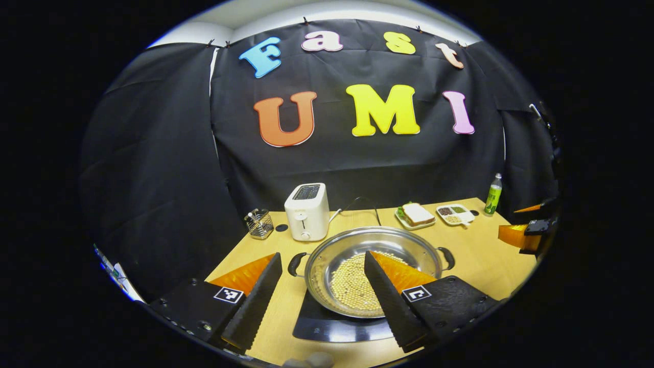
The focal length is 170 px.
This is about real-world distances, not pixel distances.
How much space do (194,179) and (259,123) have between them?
1.413 feet

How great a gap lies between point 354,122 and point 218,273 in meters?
0.83

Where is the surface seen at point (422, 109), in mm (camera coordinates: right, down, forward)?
(469, -421, 600)

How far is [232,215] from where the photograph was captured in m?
0.76

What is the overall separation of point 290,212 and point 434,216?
50.5cm

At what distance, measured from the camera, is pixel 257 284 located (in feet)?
0.27

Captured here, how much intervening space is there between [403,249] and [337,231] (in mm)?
279

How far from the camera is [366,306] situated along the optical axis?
205mm

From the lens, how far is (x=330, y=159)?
725 millimetres

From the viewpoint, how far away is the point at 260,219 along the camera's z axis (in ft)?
1.70

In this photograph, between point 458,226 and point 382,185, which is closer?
point 458,226

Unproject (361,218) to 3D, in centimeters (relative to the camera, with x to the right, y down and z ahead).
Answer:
(14.6, 14.6, 63.7)

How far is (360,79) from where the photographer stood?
58.7cm

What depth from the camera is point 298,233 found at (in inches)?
19.74

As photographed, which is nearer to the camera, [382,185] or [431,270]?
[431,270]

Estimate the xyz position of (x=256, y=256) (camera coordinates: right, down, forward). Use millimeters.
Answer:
(-216, 249, 438)

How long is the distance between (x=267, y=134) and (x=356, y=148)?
0.42 meters

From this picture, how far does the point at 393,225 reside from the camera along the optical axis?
55.5 centimetres

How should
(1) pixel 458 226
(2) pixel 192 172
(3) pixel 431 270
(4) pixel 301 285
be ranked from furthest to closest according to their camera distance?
(2) pixel 192 172, (1) pixel 458 226, (4) pixel 301 285, (3) pixel 431 270

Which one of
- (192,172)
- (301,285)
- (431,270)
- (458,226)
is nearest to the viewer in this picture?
(431,270)

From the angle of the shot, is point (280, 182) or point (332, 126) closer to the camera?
point (332, 126)

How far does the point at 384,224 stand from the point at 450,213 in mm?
292

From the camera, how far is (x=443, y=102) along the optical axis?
56.1cm
